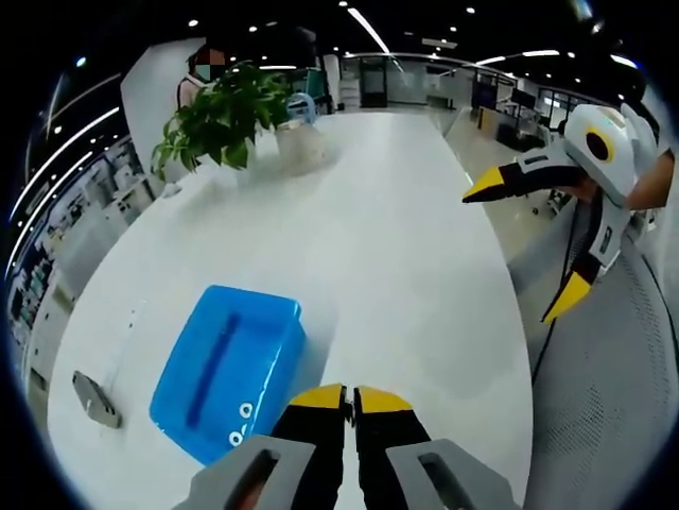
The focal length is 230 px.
Tell me the distance from the viewpoint to the blue container at x=222, y=367.
(1) 40.5 cm (2) 20.6 cm (3) 79.6 cm
-> (2) 20.6 cm
Tell me the distance from the viewpoint to the surface at x=511, y=404.
(1) 30.3 cm (2) 15.3 cm
-> (2) 15.3 cm
Tell me the distance from the viewpoint to the surface at x=341, y=147.
(1) 31.4 cm (2) 64.2 cm (3) 7.5 cm (4) 15.3 cm
-> (2) 64.2 cm
